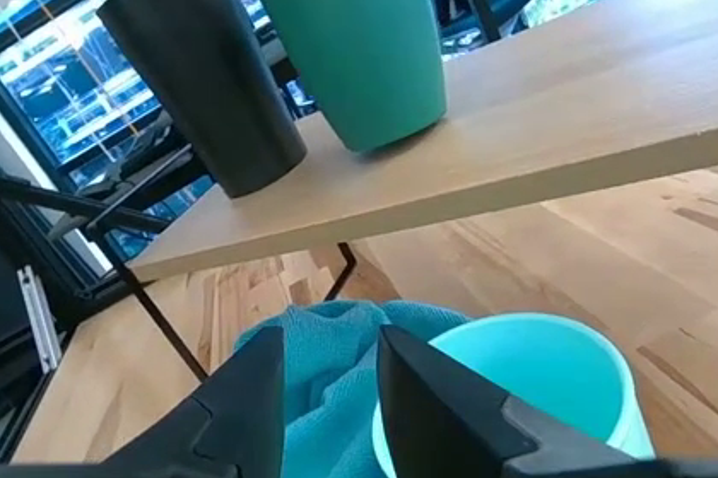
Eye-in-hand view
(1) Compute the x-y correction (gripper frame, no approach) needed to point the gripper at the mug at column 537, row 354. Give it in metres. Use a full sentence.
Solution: Move the gripper 0.090 m to the right and 0.059 m down.
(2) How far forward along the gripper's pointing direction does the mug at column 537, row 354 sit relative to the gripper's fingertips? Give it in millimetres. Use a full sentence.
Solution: Only counting the approach direction, the mug at column 537, row 354 is forward of the fingertip plane by 95 mm.
